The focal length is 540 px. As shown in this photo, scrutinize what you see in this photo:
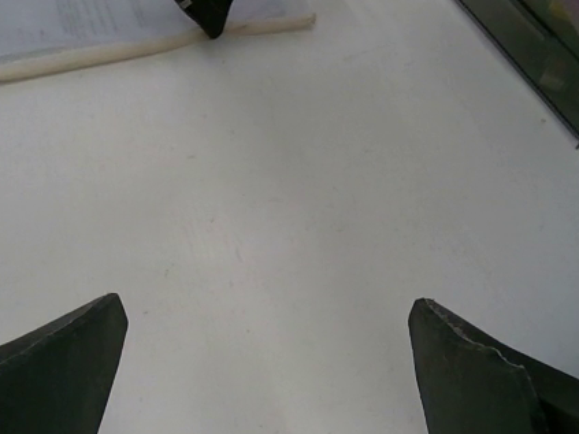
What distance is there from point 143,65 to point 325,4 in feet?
0.687

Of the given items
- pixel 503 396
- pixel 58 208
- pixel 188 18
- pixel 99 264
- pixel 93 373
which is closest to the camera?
pixel 503 396

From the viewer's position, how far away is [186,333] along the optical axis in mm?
362

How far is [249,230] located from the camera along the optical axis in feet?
1.353

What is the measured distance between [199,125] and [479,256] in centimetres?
25.8

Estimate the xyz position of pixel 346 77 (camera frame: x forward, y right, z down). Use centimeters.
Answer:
(52.5, 5.5, -13.4)

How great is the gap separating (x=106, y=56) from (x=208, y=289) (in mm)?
269

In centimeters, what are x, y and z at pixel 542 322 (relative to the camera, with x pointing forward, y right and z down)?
(38.9, 18.7, 7.8)

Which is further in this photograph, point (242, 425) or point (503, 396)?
point (242, 425)

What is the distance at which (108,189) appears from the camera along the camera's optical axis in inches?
16.75

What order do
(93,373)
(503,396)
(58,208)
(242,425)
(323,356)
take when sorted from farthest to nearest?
(58,208) > (323,356) > (242,425) > (93,373) > (503,396)

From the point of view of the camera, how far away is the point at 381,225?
16.74 inches

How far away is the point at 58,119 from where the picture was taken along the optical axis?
464mm

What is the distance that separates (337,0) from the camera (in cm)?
59.5

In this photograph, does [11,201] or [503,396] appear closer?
[503,396]

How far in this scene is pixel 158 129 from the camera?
46.5 centimetres

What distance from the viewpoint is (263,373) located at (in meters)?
0.351

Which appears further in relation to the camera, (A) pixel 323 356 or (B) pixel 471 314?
(B) pixel 471 314

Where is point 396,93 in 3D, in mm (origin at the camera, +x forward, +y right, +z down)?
(516, 101, -116)

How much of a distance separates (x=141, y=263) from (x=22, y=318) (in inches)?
3.43

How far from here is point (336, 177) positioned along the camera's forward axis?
449 millimetres

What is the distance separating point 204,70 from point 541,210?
0.326m

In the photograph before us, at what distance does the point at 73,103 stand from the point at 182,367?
10.46 inches
